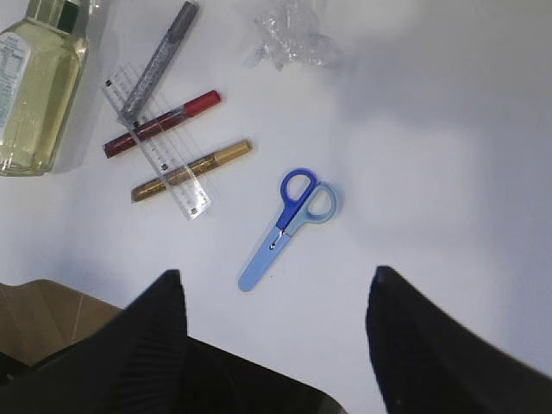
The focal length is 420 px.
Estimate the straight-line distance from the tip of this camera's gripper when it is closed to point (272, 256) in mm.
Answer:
257

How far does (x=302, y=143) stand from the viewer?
1.215ft

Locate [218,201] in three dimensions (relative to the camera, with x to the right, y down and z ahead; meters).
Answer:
(-0.056, 0.010, 0.396)

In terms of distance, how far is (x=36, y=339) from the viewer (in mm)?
1450

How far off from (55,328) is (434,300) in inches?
56.38

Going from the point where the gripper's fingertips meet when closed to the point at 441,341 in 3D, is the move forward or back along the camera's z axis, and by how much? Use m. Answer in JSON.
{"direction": "back", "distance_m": 0.041}

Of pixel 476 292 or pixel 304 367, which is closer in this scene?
pixel 476 292

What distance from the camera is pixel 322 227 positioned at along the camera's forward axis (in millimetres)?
367

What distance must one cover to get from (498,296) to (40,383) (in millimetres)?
335

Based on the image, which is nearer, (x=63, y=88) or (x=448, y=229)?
(x=448, y=229)

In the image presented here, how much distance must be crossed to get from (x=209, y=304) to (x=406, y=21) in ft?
0.990

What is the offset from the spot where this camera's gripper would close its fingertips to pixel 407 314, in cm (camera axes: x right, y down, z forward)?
(2.9, 0.1, -3.1)

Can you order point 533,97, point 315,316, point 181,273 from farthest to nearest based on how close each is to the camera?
1. point 181,273
2. point 315,316
3. point 533,97

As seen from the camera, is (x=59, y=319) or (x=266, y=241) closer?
(x=266, y=241)

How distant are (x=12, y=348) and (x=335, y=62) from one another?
1.635m

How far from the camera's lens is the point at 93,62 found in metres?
0.436

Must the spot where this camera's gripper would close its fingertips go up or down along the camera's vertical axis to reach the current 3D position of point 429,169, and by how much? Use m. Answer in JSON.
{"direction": "up", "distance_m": 0.042}

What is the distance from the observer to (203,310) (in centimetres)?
40.3

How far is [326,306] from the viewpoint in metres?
0.367

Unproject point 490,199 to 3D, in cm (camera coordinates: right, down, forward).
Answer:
(16.2, 0.7, 32.6)

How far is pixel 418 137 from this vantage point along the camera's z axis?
1.118ft

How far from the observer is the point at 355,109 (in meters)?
0.355

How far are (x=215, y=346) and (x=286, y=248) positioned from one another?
11.8 centimetres

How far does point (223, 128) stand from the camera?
1.289 feet

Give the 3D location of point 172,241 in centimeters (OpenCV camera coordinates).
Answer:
(-10.3, 4.9, 41.2)

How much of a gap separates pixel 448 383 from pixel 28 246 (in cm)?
50.0

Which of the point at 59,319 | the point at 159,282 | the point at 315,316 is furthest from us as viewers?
the point at 59,319
